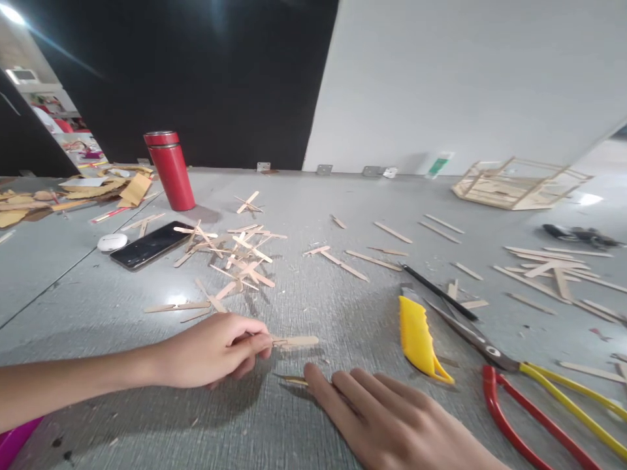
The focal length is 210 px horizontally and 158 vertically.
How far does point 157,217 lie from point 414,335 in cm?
53.6

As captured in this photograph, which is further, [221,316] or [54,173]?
[54,173]

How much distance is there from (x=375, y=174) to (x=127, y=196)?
80.7 centimetres

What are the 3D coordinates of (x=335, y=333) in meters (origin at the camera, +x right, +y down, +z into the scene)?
(0.024, 0.166, 0.295)

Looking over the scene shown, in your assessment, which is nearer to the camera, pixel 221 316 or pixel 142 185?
pixel 221 316

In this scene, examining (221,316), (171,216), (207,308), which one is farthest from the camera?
(171,216)

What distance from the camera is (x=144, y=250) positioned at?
32.5 cm

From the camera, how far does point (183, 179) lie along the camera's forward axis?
41.5 cm

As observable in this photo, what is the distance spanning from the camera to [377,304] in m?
0.353

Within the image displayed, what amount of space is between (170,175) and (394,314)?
0.520m

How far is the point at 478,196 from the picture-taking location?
74.3 cm

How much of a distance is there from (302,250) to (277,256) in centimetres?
5.3

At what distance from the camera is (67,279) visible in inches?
9.64

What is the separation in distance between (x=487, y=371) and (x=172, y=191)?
23.79 inches

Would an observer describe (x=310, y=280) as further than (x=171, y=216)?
No

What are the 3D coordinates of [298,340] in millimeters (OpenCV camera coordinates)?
(-18, 161, 252)

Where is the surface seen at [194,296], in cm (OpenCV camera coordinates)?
(-17.4, 12.4, 28.3)

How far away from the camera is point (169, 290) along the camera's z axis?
0.277 m

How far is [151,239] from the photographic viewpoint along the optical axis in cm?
35.3

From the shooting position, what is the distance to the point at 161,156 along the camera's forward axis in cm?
35.6

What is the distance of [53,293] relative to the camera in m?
0.221

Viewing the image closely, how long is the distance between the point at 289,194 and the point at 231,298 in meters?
0.432

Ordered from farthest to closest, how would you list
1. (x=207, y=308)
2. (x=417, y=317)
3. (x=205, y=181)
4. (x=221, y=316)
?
1. (x=205, y=181)
2. (x=417, y=317)
3. (x=207, y=308)
4. (x=221, y=316)
